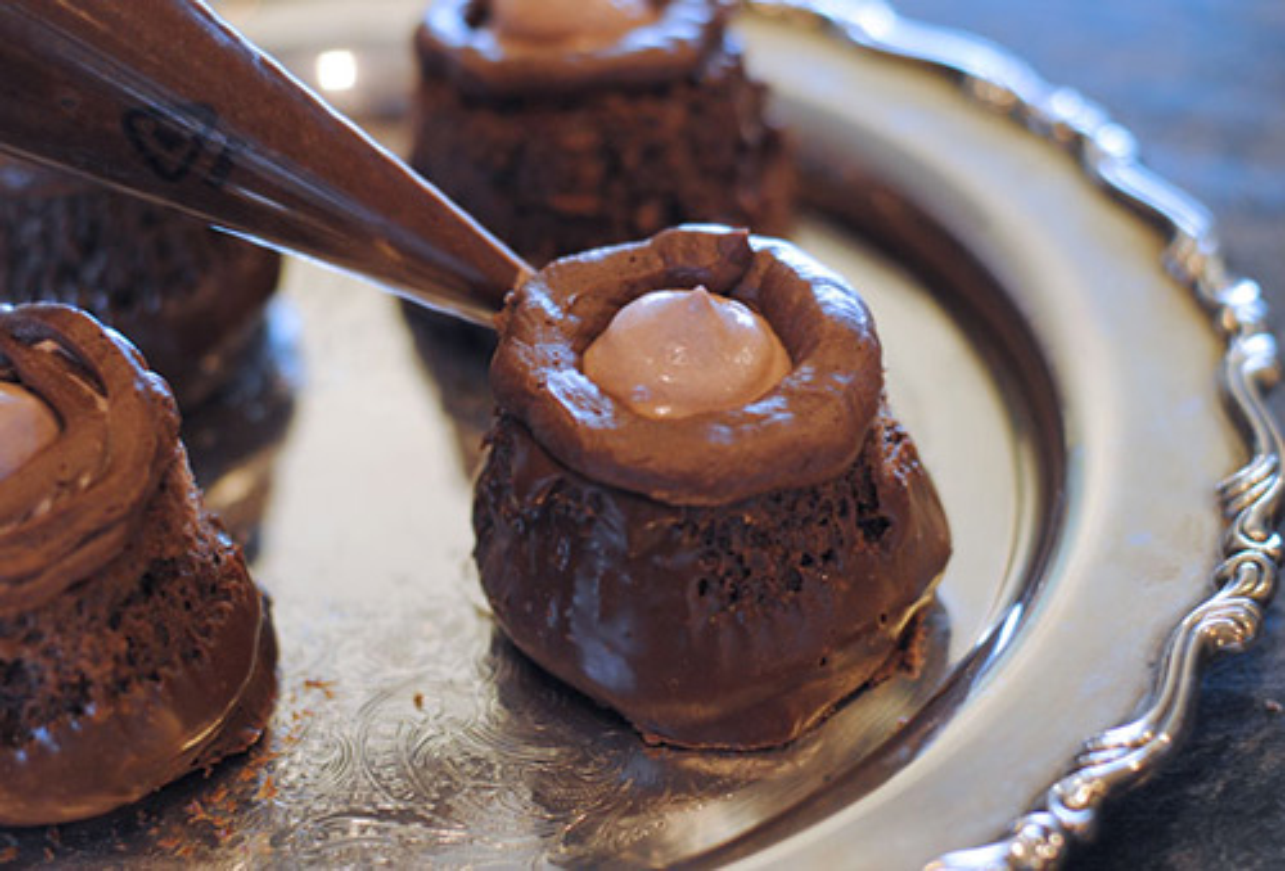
### Say the depth of the piped frosting rim seen at (718, 438). [mm]
Estimated at 289 millimetres.

### Tell me the distance from the camera to the cupcake bottom seen at (710, 589). [mm]
Estimated at 299 millimetres.

### Give me the depth of the caramel filling dollop seen at (687, 355). [mm]
Estimated at 298 millimetres.

### 500 millimetres — is the chocolate cupcake seen at (705, 489) closer than that to the camera? Reply YES or NO.
YES

